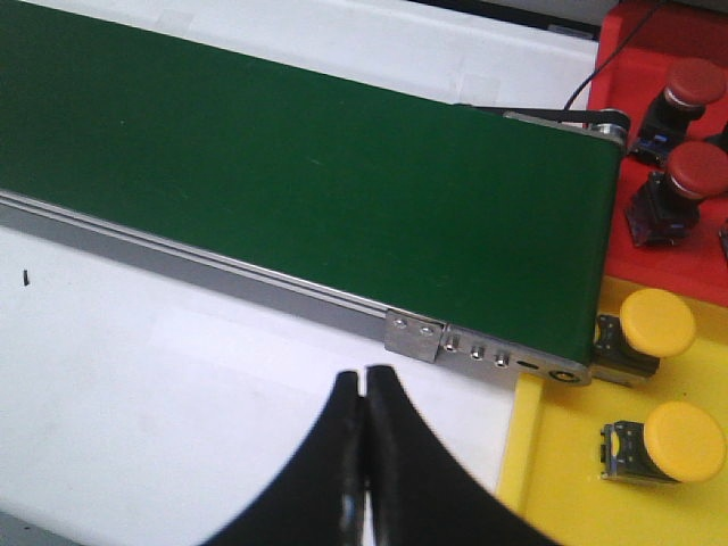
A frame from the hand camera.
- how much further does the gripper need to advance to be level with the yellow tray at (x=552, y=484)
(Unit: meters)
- 0.168m.
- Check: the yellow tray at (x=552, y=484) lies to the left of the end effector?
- nope
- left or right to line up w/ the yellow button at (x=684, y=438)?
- I'd say right.
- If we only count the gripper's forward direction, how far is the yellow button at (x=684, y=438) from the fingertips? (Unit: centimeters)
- Roughly 12.6cm ahead of the tips.
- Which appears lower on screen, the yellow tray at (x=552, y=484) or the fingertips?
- In the picture, the yellow tray at (x=552, y=484) appears lower than the fingertips.
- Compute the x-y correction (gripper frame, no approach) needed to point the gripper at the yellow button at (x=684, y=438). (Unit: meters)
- In the end effector's frame, pointing the fingers straight at the yellow button at (x=684, y=438) calls for a shift of 0.150m right and 0.103m down.
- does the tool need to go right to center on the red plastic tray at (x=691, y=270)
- yep
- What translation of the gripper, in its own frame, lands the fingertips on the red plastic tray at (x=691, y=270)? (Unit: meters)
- Move the gripper 0.223m right, 0.072m down and 0.266m forward.
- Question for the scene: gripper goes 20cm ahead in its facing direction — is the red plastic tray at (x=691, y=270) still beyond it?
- yep
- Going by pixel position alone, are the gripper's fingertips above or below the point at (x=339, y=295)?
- In the image, the gripper's fingertips are below the point at (x=339, y=295).
